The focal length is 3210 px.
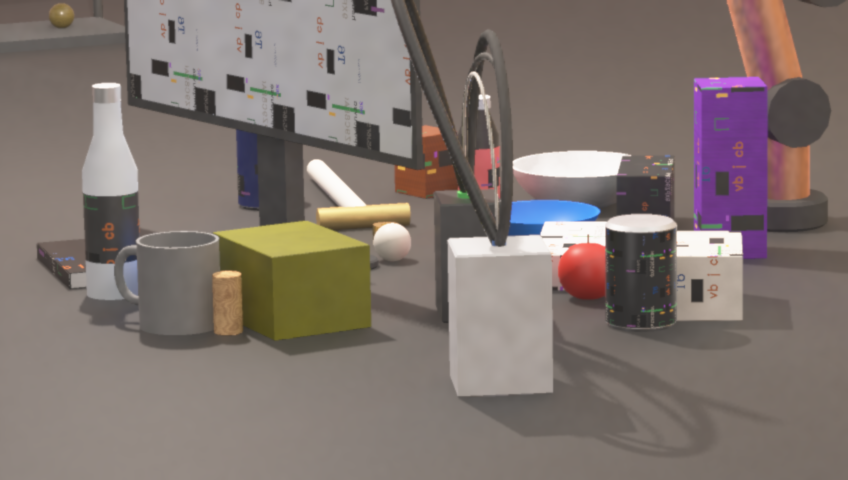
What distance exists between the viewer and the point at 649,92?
15.654ft

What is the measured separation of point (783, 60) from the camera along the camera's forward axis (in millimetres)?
3745

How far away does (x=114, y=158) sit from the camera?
11.368 feet

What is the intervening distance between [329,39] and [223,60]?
0.214 meters

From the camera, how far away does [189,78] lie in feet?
12.246

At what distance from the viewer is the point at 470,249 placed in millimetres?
3051

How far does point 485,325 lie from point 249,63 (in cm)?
69.9

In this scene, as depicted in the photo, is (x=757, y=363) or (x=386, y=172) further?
(x=386, y=172)

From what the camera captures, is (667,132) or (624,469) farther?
(667,132)

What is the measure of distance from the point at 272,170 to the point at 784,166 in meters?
0.611

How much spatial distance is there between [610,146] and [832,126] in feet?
1.113

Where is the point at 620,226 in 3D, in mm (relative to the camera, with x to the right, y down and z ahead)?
(201, -14, 3287)

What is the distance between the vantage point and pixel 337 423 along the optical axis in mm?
2973

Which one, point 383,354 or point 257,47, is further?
point 257,47

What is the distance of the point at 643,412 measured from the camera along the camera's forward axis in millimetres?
2991

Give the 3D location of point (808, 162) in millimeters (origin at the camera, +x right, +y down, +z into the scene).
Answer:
(455, -92, 3797)

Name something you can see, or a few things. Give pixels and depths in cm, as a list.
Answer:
- bottle (109, 198): 346.7 cm
- hammer (351, 204): 386.7 cm

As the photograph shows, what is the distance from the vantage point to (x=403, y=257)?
365.1cm
